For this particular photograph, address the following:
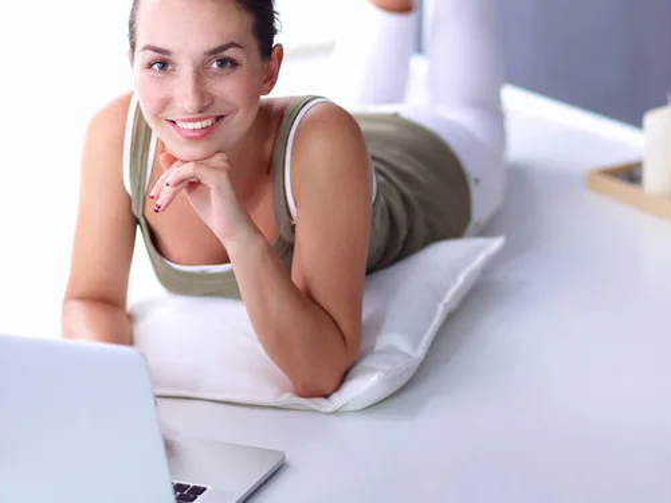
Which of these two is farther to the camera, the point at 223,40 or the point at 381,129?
the point at 381,129

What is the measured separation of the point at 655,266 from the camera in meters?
2.71

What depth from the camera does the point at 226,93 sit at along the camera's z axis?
71.7 inches

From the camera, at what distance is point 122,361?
1.27m

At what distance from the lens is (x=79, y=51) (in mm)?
4490

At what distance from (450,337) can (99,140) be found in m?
0.78

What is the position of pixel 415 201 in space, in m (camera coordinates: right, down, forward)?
(0.17, -0.10, 2.51)

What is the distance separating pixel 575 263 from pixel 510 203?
18.0 inches

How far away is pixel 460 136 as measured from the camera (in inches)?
111

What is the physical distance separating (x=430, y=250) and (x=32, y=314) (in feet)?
2.77

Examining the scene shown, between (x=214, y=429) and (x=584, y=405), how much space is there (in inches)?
25.0

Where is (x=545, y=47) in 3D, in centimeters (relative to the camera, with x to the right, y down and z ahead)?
(68, -66, 394)

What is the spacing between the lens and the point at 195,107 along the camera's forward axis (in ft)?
5.85

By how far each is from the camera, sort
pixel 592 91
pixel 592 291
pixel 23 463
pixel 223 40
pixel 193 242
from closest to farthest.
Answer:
pixel 23 463
pixel 223 40
pixel 193 242
pixel 592 291
pixel 592 91

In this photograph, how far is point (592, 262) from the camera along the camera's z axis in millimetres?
2738

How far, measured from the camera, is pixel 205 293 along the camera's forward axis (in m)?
2.26

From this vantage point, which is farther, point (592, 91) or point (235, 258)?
point (592, 91)

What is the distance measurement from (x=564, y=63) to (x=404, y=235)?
65.4 inches

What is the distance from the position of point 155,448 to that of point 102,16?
134 inches

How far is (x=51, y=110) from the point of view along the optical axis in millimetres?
4084

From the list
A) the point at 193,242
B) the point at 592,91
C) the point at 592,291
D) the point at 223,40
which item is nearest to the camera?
the point at 223,40

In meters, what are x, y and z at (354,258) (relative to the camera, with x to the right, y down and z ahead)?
(0.03, 0.01, 1.98)

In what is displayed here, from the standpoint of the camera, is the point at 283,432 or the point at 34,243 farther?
the point at 34,243
